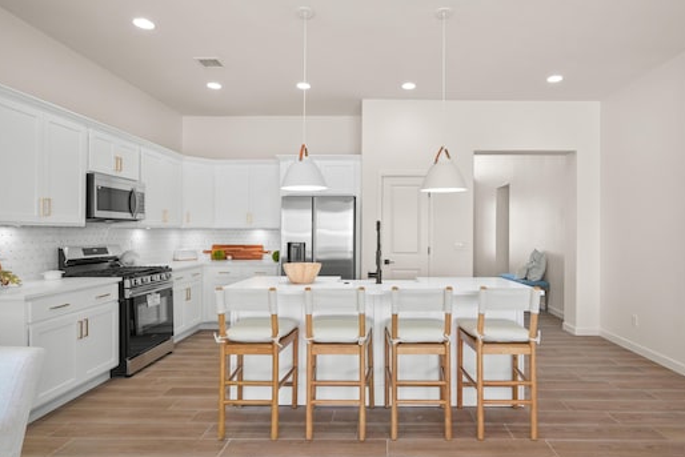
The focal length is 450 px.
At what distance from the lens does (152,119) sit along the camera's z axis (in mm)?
5959

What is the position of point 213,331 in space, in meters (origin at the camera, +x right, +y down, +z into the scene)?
(-1.71, 1.38, 6.10)

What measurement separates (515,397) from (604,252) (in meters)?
3.11

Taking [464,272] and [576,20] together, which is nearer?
[576,20]

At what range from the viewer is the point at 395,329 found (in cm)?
283

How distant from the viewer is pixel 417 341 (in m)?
2.85

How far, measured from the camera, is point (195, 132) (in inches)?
269

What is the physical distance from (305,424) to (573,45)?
3.92m

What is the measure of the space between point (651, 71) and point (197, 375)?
18.1 feet

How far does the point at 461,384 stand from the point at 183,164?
4.65 m

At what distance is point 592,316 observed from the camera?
18.0 feet

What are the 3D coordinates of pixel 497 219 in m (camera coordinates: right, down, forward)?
(3.31, -0.20, 9.27)

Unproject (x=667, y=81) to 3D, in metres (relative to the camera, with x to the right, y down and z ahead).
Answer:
(3.26, -1.47, 4.28)

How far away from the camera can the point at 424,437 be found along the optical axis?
9.28 feet

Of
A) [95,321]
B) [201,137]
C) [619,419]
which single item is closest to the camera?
[619,419]

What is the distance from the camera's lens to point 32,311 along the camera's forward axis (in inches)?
124

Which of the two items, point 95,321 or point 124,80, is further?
point 124,80

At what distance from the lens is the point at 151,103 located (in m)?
5.91

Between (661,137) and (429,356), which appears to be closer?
(429,356)

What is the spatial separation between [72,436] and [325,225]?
132 inches

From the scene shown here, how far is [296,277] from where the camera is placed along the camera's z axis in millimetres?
3425

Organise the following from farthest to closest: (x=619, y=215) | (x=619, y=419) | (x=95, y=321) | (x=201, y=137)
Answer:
(x=201, y=137), (x=619, y=215), (x=95, y=321), (x=619, y=419)

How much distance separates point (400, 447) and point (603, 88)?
4.65 metres
